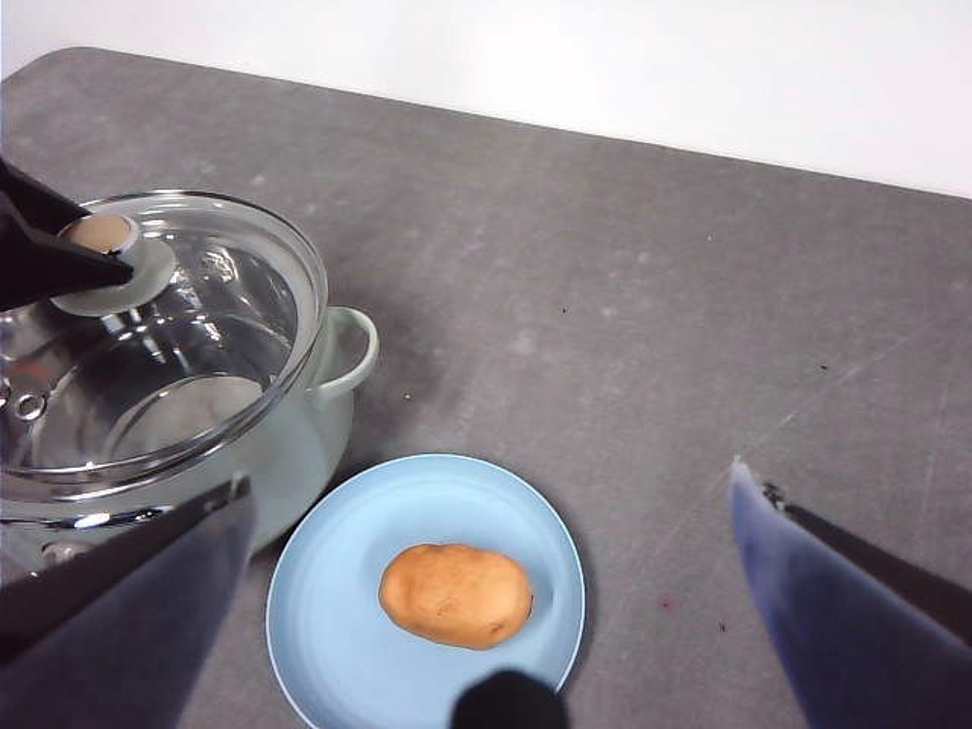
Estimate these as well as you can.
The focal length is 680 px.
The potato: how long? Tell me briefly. The estimate for the length of the potato is 9.1 centimeters.
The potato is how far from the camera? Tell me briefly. Looking through the camera, the potato is about 40.4 centimeters away.
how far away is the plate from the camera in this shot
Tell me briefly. In this image, the depth of the plate is roughly 46.2 centimeters.
